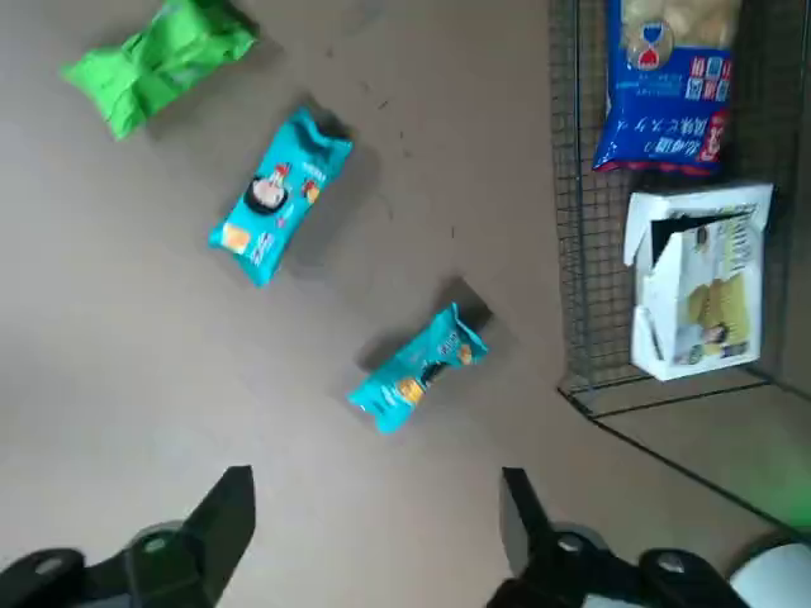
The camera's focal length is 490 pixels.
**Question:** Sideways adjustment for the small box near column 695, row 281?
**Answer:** 23.8 cm right

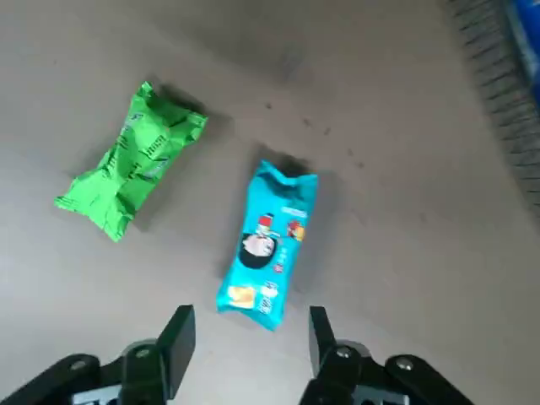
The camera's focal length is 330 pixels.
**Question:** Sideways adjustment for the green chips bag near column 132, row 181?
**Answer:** 9.6 cm left

